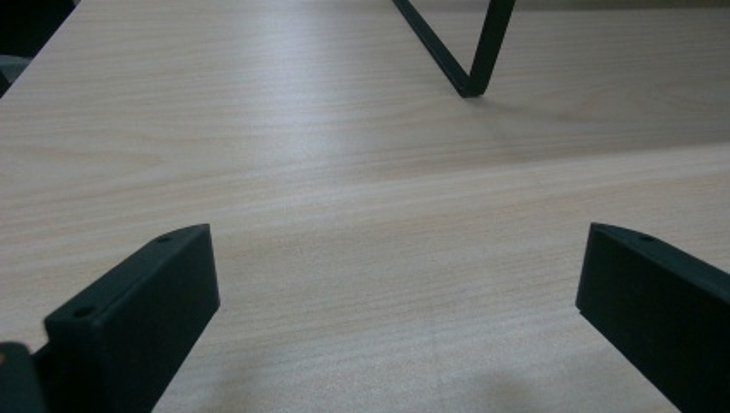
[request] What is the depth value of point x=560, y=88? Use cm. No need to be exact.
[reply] I'd estimate 23 centimeters.
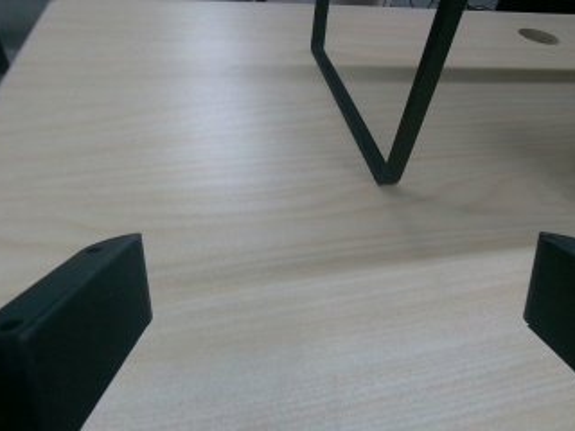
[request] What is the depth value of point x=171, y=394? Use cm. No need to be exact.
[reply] I'd estimate 15 centimeters.
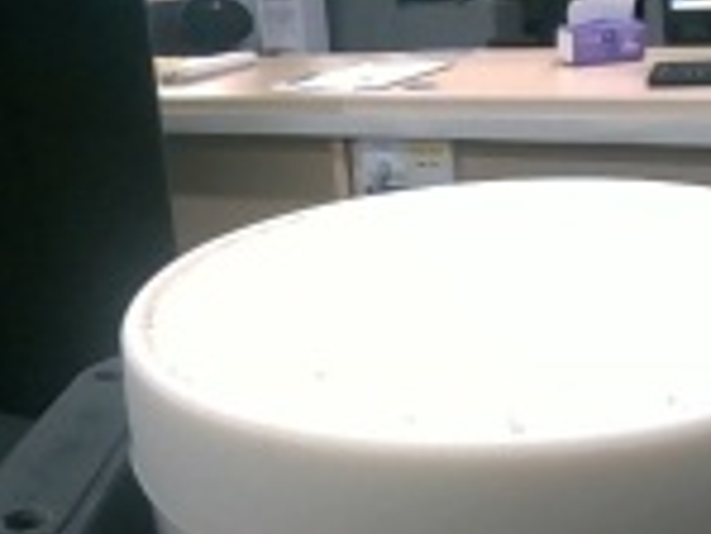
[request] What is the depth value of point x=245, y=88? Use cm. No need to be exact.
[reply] I'd estimate 191 centimeters.
